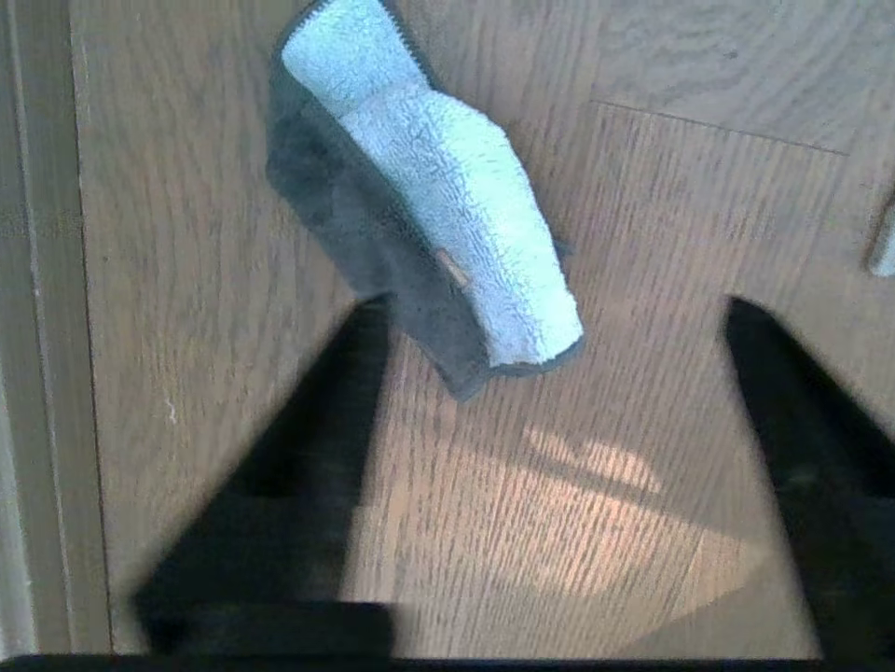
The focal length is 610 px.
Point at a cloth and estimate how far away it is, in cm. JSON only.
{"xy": [397, 175], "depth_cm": 26.4}
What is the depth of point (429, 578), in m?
0.397
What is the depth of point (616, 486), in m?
0.367
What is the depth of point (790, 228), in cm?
30.0
